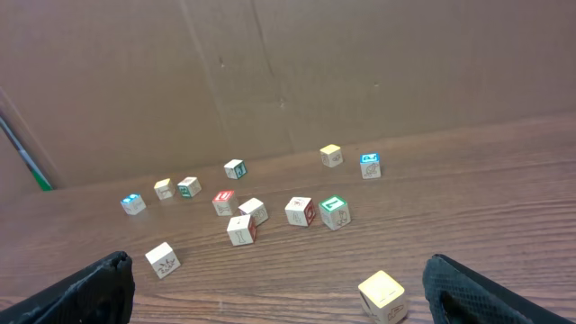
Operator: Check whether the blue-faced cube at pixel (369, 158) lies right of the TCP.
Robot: Yes.
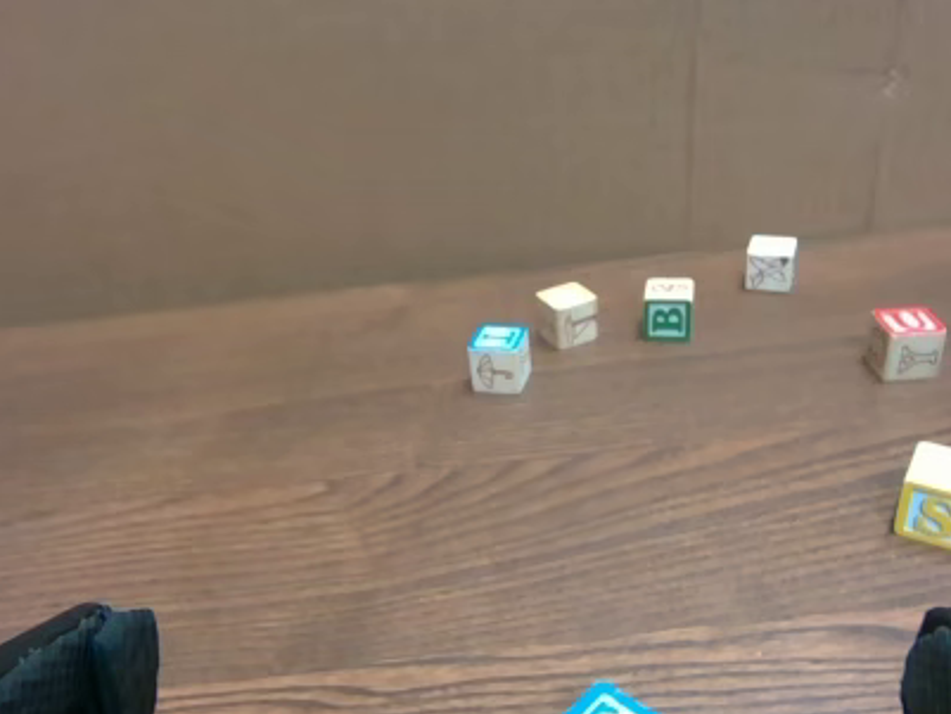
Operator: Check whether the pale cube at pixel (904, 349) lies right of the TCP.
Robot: Yes.
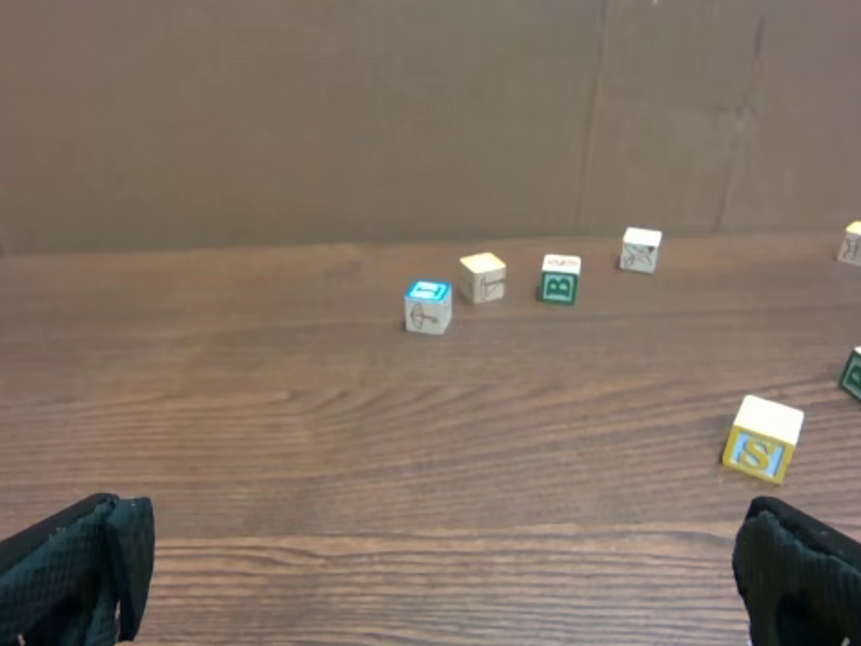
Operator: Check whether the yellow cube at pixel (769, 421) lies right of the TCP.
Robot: Yes.
